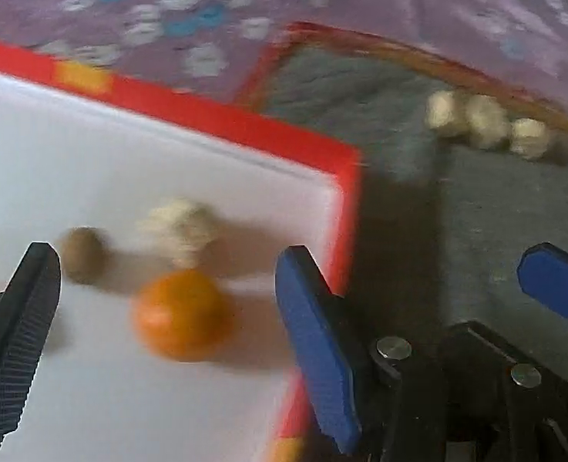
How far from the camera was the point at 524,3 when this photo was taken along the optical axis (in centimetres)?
39.4

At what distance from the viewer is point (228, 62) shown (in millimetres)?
265

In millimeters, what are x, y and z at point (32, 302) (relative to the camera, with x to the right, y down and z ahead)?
(-52, 17, 90)

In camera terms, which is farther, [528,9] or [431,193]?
[528,9]

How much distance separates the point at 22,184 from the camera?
0.625 ft

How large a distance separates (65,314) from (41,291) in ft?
0.259

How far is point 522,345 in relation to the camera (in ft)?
0.722

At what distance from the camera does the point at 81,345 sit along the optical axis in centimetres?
16.4

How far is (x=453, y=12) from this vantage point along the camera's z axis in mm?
345

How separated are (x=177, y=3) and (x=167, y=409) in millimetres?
245

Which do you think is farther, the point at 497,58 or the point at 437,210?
the point at 497,58

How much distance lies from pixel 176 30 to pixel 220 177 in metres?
0.116

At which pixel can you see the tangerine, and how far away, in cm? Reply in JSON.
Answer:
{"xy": [183, 311], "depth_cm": 15.2}

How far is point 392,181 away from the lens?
0.244m

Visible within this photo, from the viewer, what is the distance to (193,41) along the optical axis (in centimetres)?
26.7

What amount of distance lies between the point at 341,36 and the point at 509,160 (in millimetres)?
133

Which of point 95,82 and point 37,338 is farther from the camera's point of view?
point 95,82

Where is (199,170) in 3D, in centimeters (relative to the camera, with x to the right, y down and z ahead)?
(-3.9, -2.8, 21.7)
